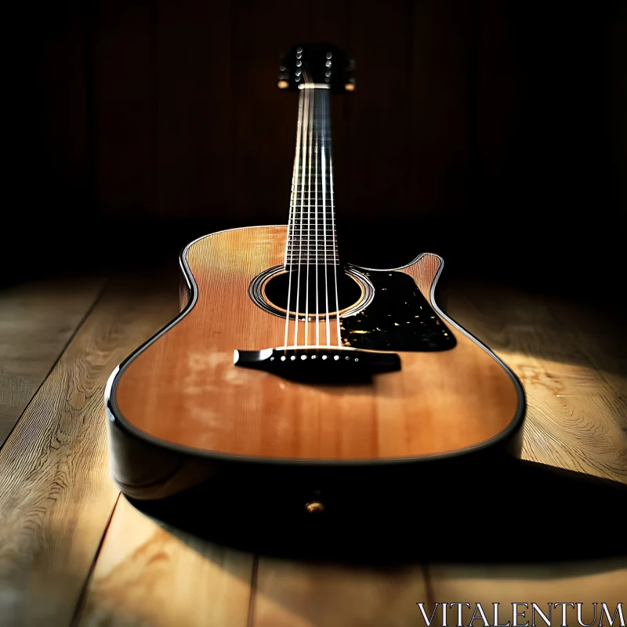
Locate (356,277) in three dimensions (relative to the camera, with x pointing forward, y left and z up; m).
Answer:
(1.03, -0.07, 0.06)

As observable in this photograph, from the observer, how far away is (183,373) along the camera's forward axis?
0.75m

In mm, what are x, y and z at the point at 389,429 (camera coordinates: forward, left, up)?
(647, -76, -116)

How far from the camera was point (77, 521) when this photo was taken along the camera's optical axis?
764 mm

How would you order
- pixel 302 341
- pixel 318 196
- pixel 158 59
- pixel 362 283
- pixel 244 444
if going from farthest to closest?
pixel 158 59, pixel 318 196, pixel 362 283, pixel 302 341, pixel 244 444

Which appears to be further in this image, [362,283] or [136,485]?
[362,283]

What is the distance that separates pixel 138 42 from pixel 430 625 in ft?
5.99

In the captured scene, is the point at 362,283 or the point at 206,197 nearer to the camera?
the point at 362,283

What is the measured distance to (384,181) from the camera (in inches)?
80.0

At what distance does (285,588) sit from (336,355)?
257 millimetres

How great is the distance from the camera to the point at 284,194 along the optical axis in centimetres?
203

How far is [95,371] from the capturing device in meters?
1.15

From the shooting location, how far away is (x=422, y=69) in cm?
196

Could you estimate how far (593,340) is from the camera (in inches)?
51.0

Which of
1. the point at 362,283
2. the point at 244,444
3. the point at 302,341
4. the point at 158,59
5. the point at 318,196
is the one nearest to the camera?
the point at 244,444

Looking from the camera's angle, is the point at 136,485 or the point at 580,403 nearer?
the point at 136,485

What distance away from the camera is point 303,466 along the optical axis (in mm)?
598

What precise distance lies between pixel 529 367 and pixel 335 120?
111 cm

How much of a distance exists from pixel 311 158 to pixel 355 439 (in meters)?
0.91

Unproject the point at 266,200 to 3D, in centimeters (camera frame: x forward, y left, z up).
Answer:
(204, 15, 36)

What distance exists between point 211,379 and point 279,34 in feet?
4.93

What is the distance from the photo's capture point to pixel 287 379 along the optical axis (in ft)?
2.42

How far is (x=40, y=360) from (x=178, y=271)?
1.83 feet
